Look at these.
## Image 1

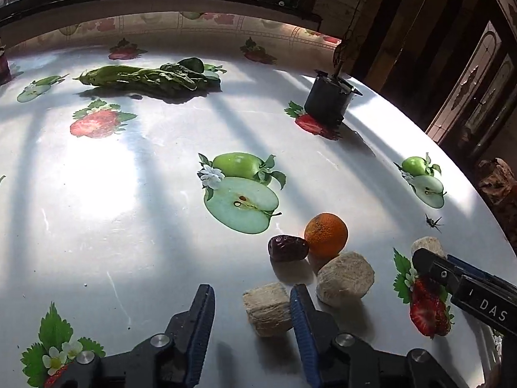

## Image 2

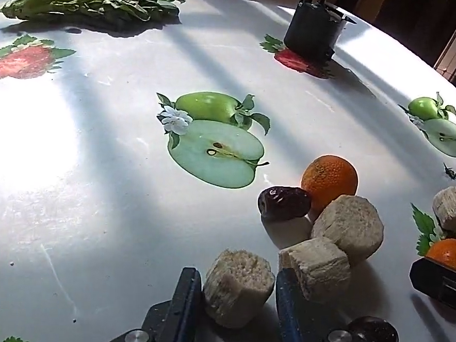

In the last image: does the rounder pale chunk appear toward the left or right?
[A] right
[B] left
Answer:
A
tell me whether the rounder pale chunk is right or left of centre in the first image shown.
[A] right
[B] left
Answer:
A
